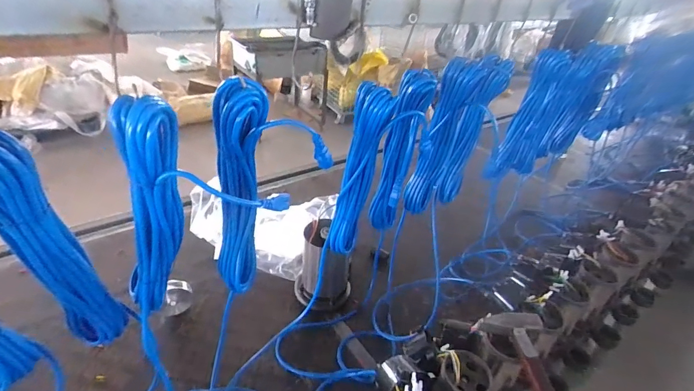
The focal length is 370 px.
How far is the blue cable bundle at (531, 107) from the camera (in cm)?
103.0
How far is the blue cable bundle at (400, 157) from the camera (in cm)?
71.6
